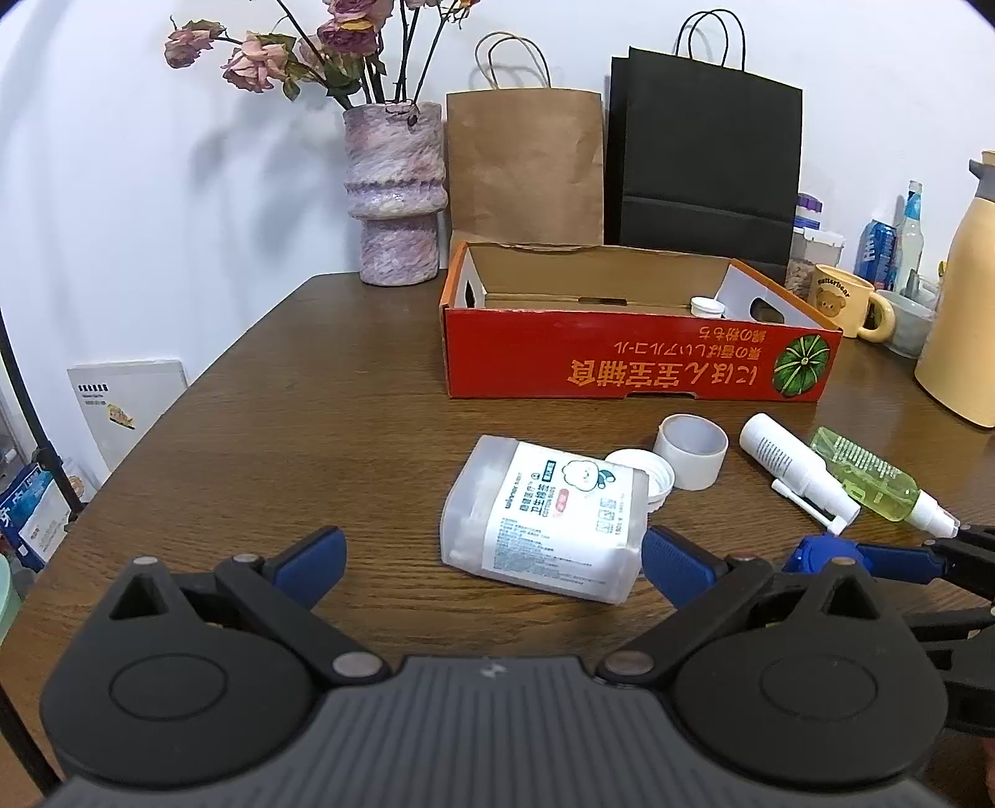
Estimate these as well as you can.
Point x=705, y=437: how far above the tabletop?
0.017m

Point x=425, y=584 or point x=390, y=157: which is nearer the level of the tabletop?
point x=425, y=584

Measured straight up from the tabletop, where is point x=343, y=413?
0.000m

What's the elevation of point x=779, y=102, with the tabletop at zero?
0.295m

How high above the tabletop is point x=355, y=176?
0.152m

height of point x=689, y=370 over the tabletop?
0.027m

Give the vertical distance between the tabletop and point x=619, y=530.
0.042m

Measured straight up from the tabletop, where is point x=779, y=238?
0.102m

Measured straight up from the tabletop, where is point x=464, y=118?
0.223m

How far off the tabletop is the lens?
0.176m

